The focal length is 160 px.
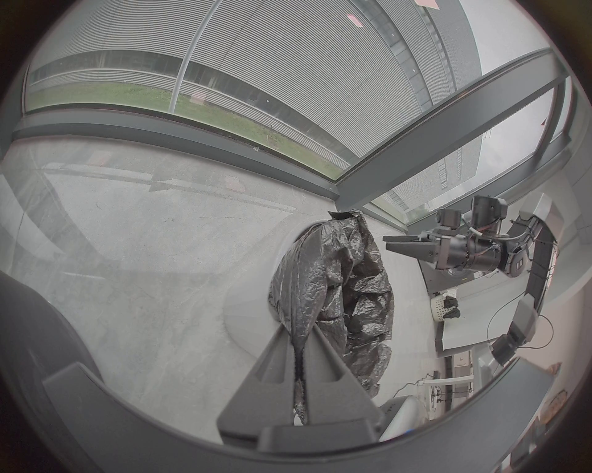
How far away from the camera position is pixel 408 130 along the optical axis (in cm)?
48.3

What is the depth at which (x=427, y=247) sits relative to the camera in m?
0.200

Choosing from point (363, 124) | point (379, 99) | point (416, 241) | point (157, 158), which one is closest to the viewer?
point (416, 241)

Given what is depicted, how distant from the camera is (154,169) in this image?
0.941 ft

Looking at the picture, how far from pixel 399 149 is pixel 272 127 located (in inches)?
19.40

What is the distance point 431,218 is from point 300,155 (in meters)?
1.806

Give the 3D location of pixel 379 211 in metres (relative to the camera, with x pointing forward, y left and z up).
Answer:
(1.084, -0.610, 0.190)

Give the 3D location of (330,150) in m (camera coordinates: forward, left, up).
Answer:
(0.583, -0.137, 0.345)

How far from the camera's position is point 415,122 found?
450 mm

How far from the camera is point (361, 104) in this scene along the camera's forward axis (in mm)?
404

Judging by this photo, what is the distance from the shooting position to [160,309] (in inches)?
8.45

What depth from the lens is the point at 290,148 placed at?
54.3 centimetres

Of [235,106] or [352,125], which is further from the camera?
[352,125]

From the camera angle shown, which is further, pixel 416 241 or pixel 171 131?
pixel 171 131

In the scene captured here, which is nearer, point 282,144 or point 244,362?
point 244,362

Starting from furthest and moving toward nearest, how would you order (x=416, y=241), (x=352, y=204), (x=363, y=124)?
(x=352, y=204), (x=363, y=124), (x=416, y=241)

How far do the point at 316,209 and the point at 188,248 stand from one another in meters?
0.485

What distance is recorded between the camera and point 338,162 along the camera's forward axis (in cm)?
64.9

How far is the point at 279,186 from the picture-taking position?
55.0 centimetres

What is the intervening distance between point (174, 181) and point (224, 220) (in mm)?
158

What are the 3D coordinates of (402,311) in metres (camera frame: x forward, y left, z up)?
(0.852, -0.684, -0.475)

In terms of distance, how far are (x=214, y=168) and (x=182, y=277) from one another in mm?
309

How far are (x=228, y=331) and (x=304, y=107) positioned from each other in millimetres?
612
